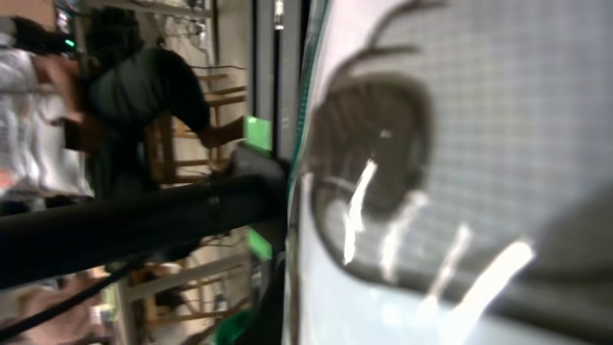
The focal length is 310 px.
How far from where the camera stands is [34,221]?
0.352 ft

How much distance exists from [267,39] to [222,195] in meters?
0.075

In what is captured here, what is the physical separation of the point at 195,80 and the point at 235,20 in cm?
108.6

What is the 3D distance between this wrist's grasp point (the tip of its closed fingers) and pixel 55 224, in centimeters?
9.1

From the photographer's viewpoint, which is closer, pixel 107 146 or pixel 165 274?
pixel 107 146

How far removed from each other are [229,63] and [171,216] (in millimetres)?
1957

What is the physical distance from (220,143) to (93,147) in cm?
55.4

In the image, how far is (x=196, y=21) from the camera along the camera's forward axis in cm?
214.0

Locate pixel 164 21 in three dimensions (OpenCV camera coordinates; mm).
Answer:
(-1079, -1157, 2386)

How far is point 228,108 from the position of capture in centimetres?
160.2

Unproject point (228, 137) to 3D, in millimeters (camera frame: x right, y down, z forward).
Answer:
(-341, -152, 1407)

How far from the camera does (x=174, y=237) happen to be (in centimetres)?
13.3

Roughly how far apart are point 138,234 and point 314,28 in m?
0.106

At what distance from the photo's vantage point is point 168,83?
0.843 metres

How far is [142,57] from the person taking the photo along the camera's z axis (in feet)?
2.694

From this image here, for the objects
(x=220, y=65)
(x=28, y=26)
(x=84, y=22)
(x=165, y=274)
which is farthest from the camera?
(x=220, y=65)

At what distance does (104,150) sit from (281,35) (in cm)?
99.6

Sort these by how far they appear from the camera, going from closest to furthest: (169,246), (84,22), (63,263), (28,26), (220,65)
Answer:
(63,263)
(169,246)
(28,26)
(84,22)
(220,65)

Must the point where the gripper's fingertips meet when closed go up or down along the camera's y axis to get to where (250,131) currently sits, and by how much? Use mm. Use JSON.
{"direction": "up", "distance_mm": 56}

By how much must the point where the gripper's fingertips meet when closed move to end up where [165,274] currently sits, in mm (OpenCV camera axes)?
(-824, 580, 1744)

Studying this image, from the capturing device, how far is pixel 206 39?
2117 millimetres

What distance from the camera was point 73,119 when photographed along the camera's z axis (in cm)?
88.0

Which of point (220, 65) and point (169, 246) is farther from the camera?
point (220, 65)

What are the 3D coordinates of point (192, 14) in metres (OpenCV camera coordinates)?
(-0.758, -1.061, 2.096)

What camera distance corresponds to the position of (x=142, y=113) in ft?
2.905

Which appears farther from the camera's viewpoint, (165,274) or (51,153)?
(165,274)
